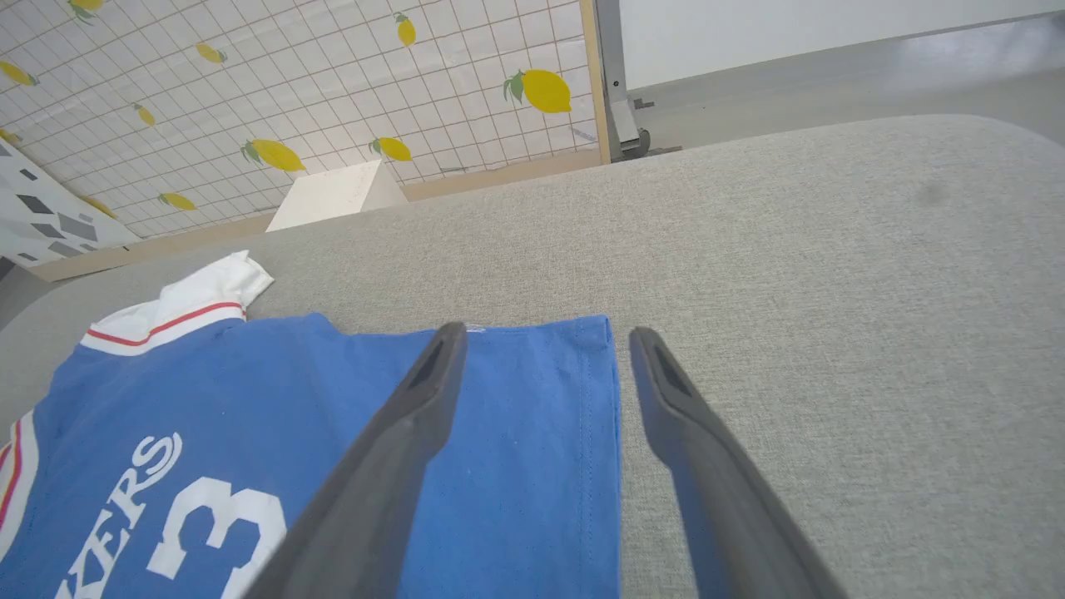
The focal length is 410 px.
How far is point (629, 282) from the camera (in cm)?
25.2
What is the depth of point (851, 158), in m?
0.285
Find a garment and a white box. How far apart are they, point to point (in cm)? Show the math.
Garment: at (183, 439), depth ≈ 25.2 cm
White box: at (349, 190), depth ≈ 84.2 cm
Difference in the image plane ≈ 34.9 cm
Depth difference = 84.2 − 25.2 = 59.0 cm
Straight-line distance = √(difference in the image plane² + depth difference²) = √(34.9² + 59.0²) = 68.5 cm
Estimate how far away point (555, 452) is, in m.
0.196
